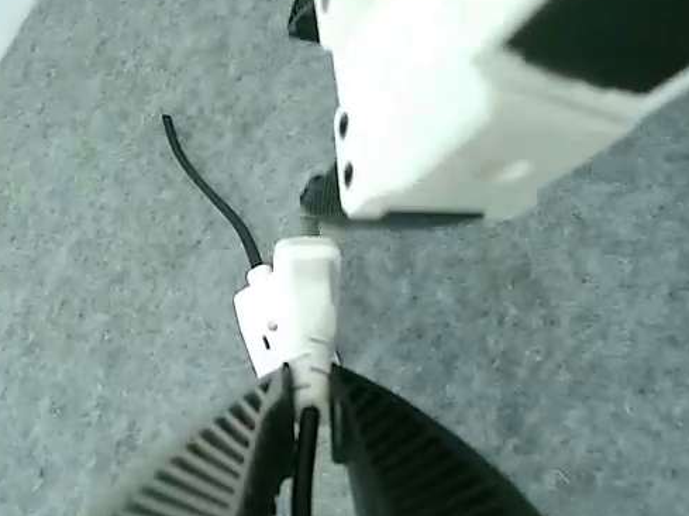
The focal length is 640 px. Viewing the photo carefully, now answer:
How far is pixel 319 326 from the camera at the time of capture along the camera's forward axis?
0.129 meters

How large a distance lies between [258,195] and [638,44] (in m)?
0.225

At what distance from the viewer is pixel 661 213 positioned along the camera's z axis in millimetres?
215

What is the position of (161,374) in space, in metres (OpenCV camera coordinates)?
(-0.082, 0.052, 0.289)

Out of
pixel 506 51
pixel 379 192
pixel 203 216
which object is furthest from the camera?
pixel 203 216

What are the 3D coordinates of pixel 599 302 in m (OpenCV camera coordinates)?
(0.085, 0.015, 0.214)

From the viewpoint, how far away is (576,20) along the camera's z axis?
0.250 ft

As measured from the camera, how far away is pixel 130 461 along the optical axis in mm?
283

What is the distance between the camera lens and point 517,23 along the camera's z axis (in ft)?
0.253

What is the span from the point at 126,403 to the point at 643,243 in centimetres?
22.4

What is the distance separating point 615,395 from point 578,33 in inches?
6.19

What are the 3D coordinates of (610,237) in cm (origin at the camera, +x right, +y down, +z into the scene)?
(9.1, -0.7, 21.8)

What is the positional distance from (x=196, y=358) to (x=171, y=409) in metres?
0.024

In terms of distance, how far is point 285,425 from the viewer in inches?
4.44

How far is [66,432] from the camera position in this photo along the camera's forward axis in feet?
0.972

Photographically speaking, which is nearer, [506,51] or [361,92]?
[506,51]

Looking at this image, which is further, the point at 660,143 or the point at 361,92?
the point at 660,143

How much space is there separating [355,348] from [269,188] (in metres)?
0.092

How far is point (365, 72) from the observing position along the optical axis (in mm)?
121

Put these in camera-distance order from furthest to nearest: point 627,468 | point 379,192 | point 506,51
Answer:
point 627,468 > point 379,192 > point 506,51

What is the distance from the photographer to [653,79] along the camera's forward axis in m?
0.086

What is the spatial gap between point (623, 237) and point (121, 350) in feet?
0.720
